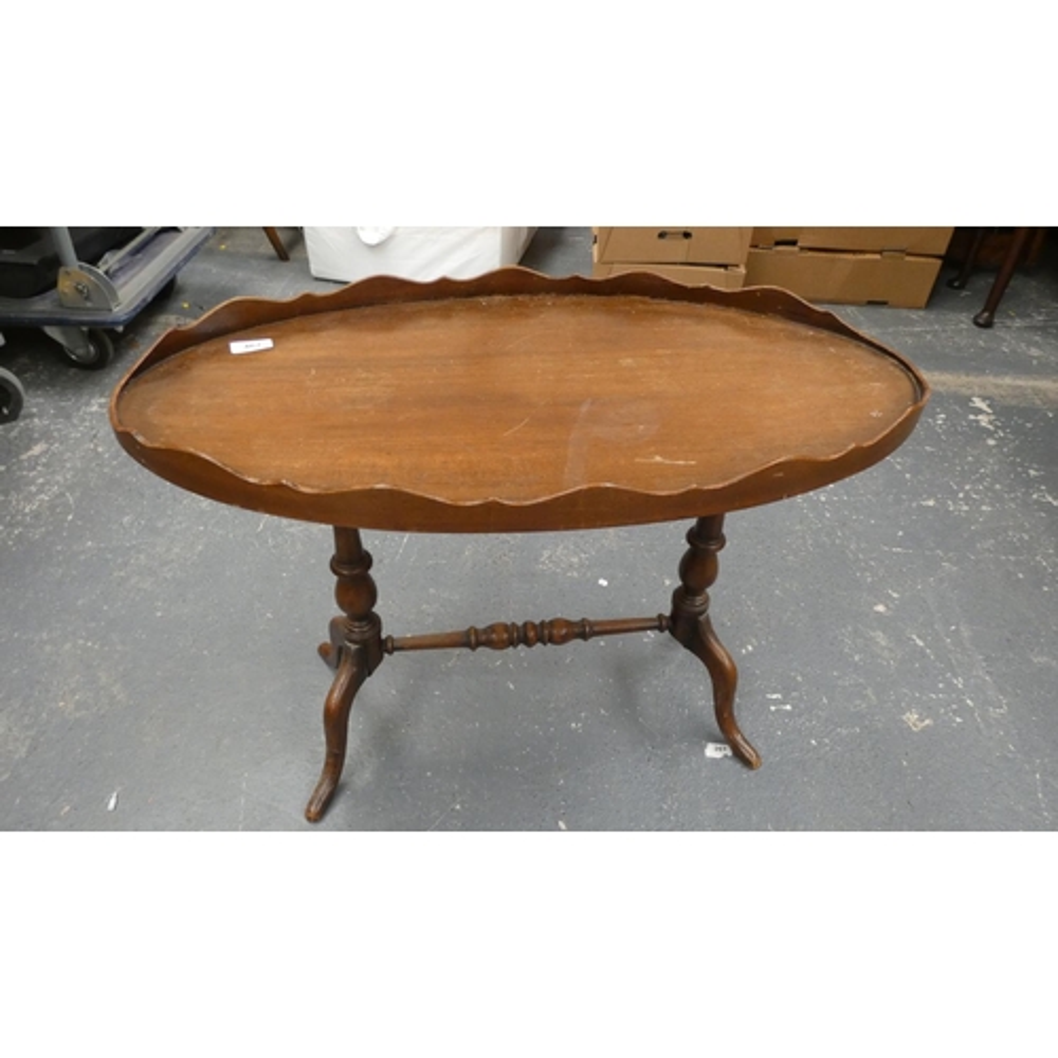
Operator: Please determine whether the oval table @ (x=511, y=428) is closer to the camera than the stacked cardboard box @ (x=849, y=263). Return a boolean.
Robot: true
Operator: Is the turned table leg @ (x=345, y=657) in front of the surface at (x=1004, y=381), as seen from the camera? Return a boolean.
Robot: true
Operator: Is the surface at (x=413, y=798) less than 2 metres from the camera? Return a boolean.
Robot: true
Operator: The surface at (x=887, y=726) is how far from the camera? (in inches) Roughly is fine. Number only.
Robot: 59
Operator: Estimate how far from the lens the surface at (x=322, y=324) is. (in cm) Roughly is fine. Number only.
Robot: 132
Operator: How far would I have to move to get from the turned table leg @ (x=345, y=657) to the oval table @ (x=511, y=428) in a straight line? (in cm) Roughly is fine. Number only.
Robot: 41
